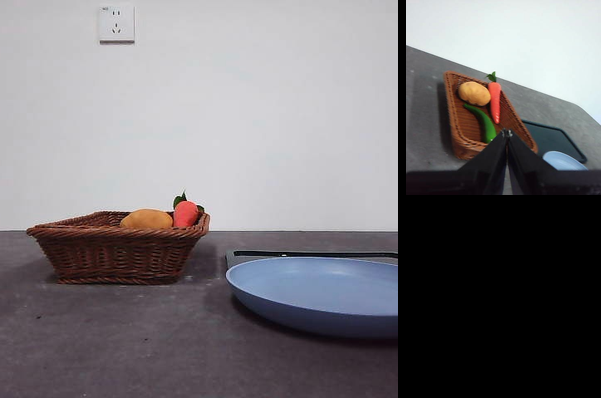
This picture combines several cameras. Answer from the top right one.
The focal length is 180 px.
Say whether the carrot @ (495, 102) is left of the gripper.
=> yes
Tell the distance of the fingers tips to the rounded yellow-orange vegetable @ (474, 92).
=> approx. 0.39 meters
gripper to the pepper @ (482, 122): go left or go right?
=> left
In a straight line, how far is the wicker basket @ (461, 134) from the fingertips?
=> approx. 0.21 meters
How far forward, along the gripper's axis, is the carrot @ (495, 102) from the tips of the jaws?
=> approx. 0.38 meters
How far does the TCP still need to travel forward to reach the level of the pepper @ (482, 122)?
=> approx. 0.29 meters
